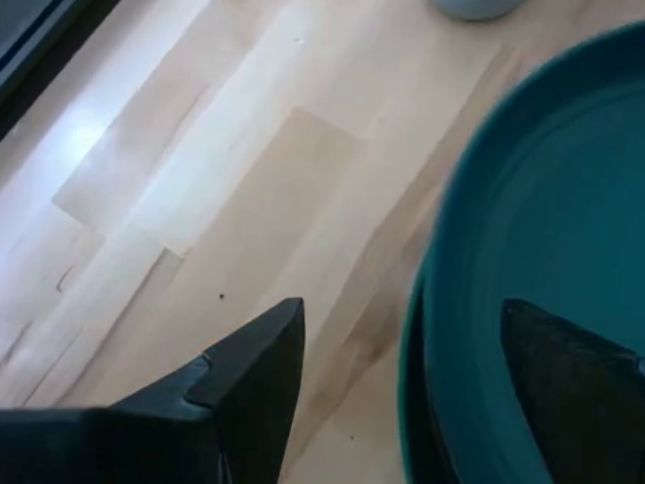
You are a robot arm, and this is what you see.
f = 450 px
Q: Across and up/down, how far is the green plate at [620, 219] from where the TCP is pointing? Reply in plain English.
A: Translate 80 millimeters to the right and 8 millimeters up.
Q: Find the distance between the green plate at [620, 219] and the camera. Reply in plain English.
A: Somewhere near 158 millimeters.
